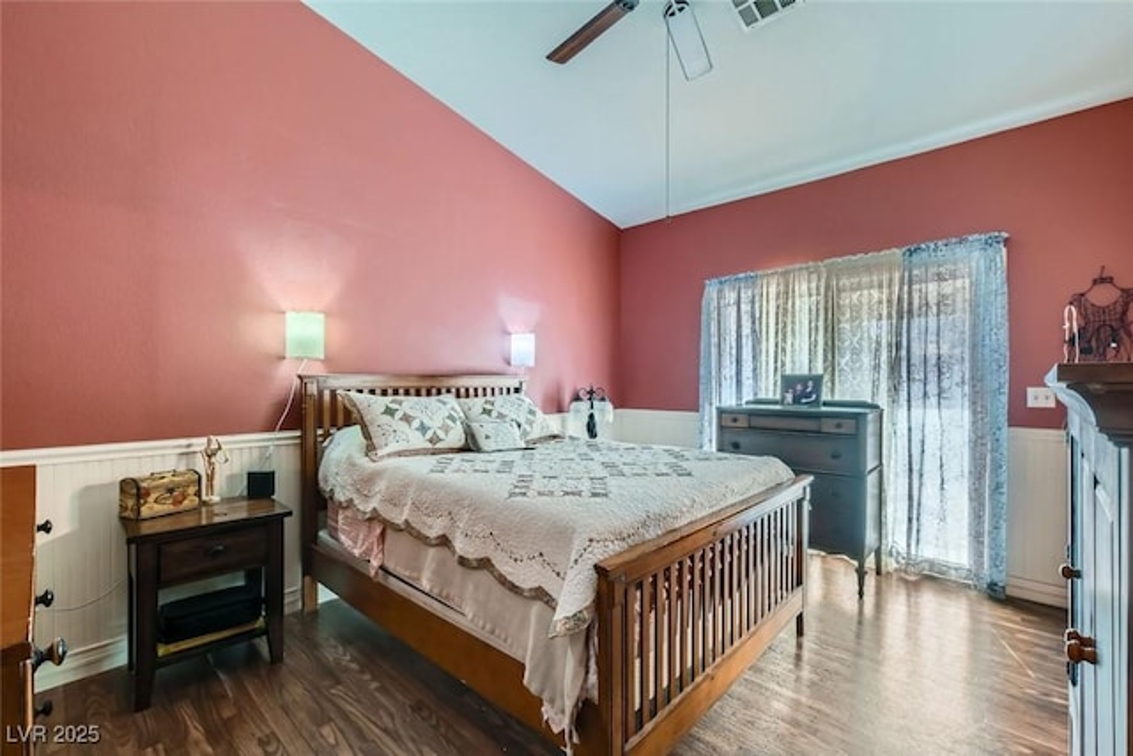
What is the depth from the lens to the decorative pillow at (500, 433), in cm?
298.6
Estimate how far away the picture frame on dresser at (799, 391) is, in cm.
359.7
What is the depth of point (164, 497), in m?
2.281
